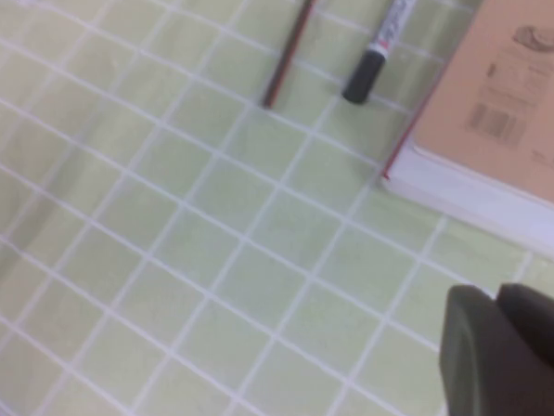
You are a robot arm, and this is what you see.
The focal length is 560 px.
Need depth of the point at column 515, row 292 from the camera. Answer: About 10.8 cm from the camera.
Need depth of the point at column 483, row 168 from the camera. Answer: About 29.5 cm from the camera.
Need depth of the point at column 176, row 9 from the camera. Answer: About 40.7 cm from the camera.
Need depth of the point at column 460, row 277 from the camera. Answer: About 30.9 cm from the camera.
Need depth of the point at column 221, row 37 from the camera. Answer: About 39.2 cm from the camera.
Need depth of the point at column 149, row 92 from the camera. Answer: About 38.9 cm from the camera.
